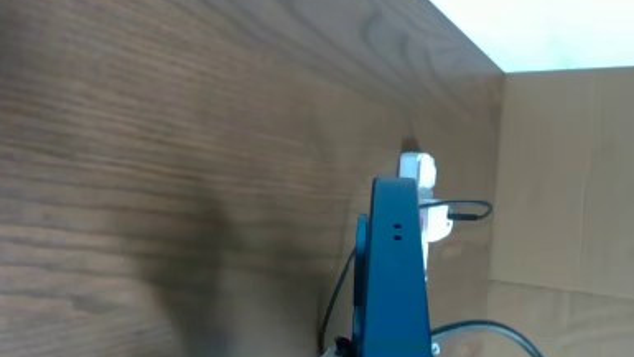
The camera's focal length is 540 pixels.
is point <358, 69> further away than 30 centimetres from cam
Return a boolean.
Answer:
true
